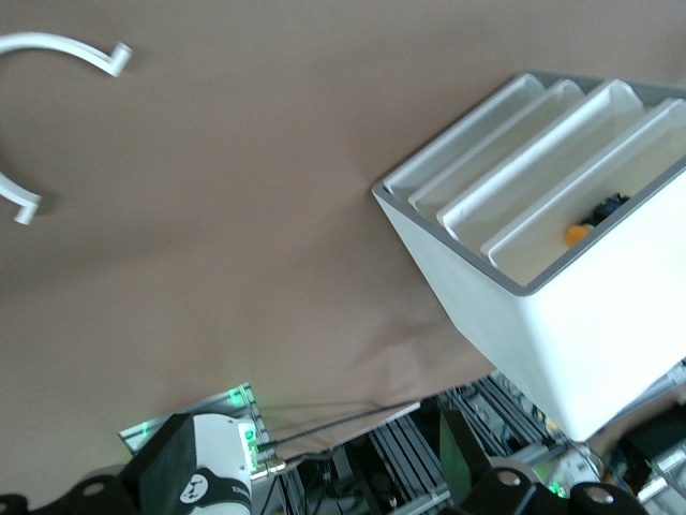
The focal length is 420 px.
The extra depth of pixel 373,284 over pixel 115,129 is 24.8 cm.
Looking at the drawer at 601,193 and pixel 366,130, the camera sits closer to the drawer at 601,193.
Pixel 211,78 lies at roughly 42.7 cm from the camera.
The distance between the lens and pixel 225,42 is 41.6 cm.
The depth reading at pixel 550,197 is 39.6 cm.
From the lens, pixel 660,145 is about 41.6 cm away.
